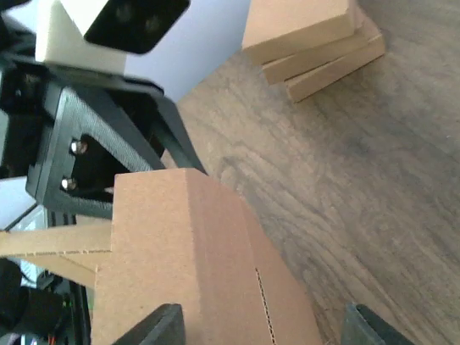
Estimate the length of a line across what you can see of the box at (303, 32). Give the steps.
Real size ≈ 13.6 cm
Opposite edges: (245, 32), (353, 32)
Apparent size = 353 - 245 = 108 px
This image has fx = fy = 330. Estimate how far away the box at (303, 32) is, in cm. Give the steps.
Depth = focal length × real size / apparent size = 330 × 13.6 / 108 = 41.6 cm
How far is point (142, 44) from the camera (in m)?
0.169
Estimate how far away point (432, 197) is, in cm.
31.9
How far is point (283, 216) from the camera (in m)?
0.387
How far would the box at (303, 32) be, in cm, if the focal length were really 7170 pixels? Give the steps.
Depth = focal length × real size / apparent size = 7170 × 13.6 / 108 = 902.9 cm
